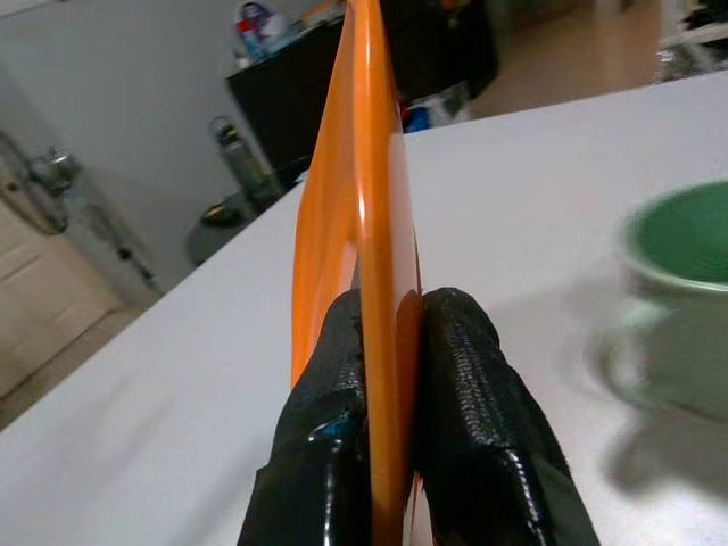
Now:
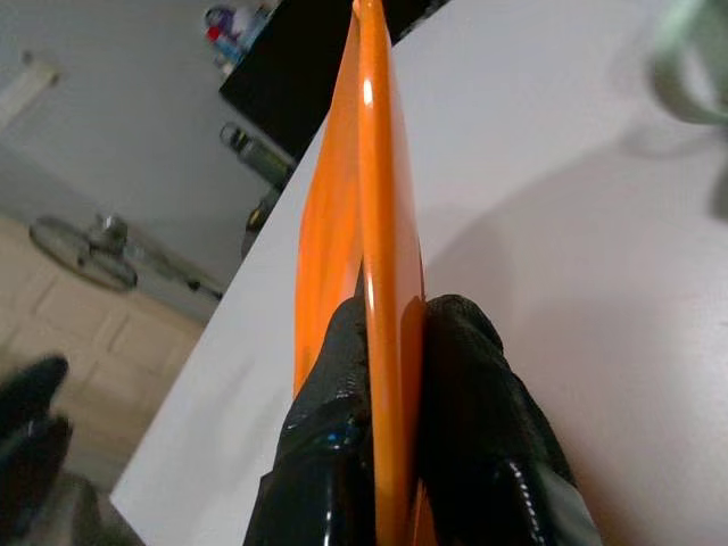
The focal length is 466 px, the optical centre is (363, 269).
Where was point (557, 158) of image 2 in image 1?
[505, 341]
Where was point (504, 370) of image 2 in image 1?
on the gripper
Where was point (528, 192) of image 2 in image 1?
hidden
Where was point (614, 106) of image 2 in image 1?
[564, 318]
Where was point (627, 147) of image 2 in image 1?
[561, 364]
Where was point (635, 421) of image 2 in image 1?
out of view
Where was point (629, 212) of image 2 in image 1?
hidden
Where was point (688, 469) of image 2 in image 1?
out of view
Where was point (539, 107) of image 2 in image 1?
[506, 281]
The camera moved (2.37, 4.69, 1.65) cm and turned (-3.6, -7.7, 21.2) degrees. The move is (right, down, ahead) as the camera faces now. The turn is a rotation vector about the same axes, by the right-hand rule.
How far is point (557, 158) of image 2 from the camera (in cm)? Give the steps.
In image 1: (505, 341)
Lens distortion: small
Without the rotation = (505, 341) rotated by (3.6, 7.7, -21.2) degrees = (587, 244)
Parallax in y = 244 − 158 = 86 px
Pixels from centre = 244 − 269 = -25 px
Depth = (focal length × move down − pixels from centre × move ahead) ÷ parallax = (466 × 4.69 − (-25) × 1.65) ÷ 86 = (2185.54 − (-41.25)) ÷ 86 = 2226.79 ÷ 86 = 25.9 cm
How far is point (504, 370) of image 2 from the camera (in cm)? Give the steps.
In image 1: it moves with the camera, so can't triangulate
Estimated depth ≈ 6.9 cm
